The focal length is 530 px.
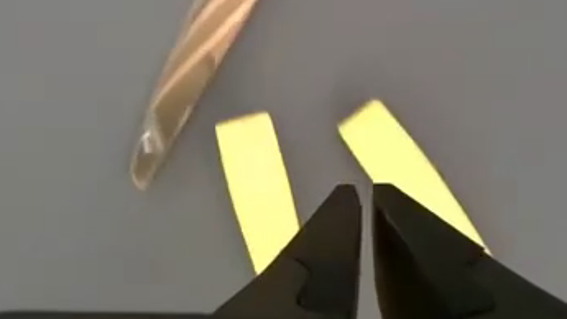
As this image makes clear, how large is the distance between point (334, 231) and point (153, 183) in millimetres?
111

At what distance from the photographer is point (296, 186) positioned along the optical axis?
0.19 metres

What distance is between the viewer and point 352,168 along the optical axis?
0.617 ft

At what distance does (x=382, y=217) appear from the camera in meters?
0.09

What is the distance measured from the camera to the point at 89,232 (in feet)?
0.59

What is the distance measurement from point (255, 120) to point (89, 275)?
7.4cm

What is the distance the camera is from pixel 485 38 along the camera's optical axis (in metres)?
0.19

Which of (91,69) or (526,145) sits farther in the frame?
(526,145)

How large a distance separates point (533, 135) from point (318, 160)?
8.3 centimetres

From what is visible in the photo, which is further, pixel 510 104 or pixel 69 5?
pixel 510 104

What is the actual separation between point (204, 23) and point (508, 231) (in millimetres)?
134

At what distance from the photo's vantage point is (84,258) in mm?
181

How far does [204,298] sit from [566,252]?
0.14 metres

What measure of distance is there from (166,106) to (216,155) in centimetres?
2.3

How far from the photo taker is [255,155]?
0.583 ft

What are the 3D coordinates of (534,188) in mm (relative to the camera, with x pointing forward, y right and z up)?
(198, 95, -11)

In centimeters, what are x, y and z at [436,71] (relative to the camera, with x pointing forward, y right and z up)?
(18.7, 5.5, 3.2)

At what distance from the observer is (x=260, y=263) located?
0.599 ft

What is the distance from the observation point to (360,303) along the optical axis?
0.19 metres

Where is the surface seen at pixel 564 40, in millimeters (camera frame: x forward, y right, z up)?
(192, 106, 45)
